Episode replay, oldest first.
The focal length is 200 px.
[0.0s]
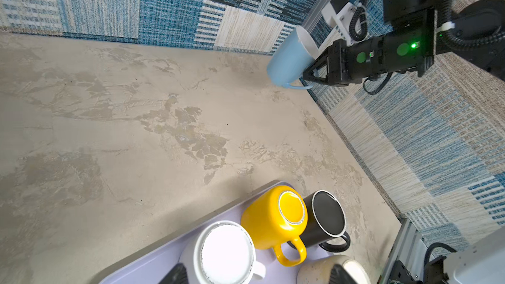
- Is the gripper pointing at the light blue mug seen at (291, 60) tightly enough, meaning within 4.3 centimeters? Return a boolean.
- false
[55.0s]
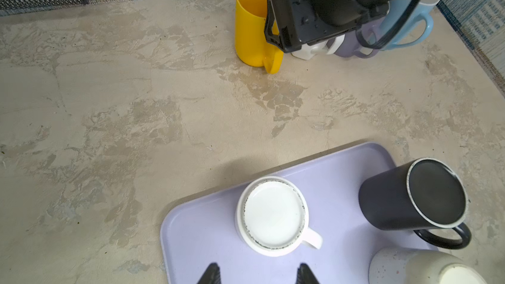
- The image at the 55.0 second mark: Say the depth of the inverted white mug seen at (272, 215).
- about 22.1 centimeters
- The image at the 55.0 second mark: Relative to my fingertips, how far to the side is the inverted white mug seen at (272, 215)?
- right 1.5 centimeters
